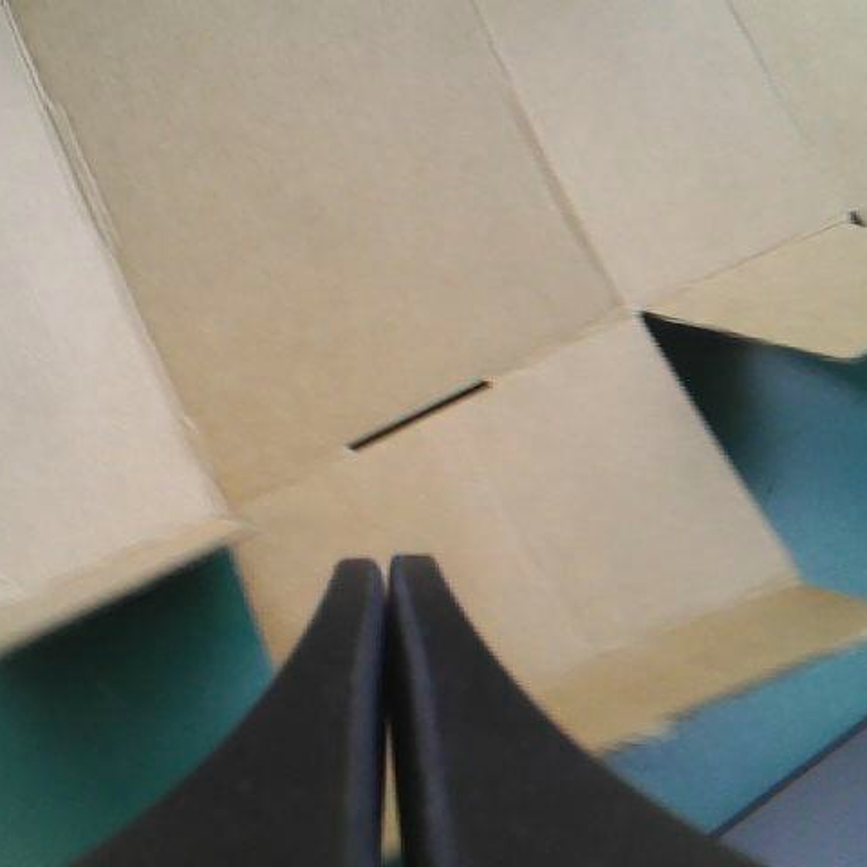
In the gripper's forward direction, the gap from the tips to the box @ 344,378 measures 24.3 centimetres.
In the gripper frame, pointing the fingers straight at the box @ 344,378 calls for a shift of 1.4 centimetres left and 5.4 centimetres down.
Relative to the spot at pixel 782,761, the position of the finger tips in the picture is higher.
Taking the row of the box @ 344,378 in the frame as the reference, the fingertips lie below it.
